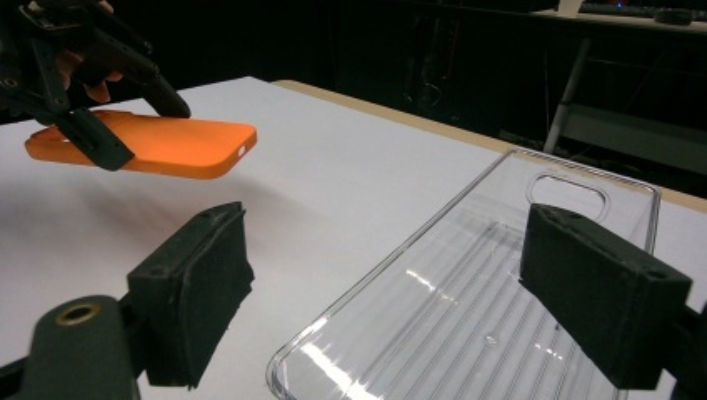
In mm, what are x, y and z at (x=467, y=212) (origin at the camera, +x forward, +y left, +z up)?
(248, -79, -8)

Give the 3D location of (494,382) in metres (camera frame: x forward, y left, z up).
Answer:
(0.198, -0.079, -0.101)

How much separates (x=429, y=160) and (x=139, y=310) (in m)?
0.393

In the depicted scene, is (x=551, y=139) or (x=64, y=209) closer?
(x=64, y=209)

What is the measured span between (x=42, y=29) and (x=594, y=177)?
1.240 feet

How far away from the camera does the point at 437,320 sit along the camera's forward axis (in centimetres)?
23.3

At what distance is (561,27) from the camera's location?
948mm

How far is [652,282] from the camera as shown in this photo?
0.204ft

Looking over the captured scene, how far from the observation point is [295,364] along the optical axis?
14.0cm

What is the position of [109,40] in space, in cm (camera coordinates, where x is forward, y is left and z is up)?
(26.3, 17.8, 11.7)

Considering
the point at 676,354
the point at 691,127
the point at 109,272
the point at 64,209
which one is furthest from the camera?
the point at 691,127

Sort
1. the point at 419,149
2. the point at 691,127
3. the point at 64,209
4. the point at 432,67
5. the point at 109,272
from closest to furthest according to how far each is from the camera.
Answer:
the point at 109,272 → the point at 64,209 → the point at 419,149 → the point at 691,127 → the point at 432,67

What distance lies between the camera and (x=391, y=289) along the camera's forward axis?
189mm

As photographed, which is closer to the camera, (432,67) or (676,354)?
(676,354)

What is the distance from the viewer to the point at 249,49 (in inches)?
53.93

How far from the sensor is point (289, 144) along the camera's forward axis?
45.5 centimetres

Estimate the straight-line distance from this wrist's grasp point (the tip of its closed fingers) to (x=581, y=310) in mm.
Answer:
56

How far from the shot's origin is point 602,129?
145.6cm

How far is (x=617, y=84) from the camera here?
5.312 feet

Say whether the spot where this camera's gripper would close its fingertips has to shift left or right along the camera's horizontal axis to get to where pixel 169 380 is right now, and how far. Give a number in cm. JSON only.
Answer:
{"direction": "left", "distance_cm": 4.3}

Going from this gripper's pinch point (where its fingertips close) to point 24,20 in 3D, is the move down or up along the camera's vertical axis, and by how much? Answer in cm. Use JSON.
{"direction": "up", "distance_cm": 11.3}

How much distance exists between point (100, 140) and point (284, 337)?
166 mm

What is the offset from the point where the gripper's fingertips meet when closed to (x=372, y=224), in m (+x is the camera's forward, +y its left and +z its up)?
(0.208, -0.009, -0.013)

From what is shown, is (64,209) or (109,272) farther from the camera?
(64,209)

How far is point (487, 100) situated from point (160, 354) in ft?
6.196

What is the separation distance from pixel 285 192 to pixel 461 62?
6.122 ft

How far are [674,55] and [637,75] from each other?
0.153 metres
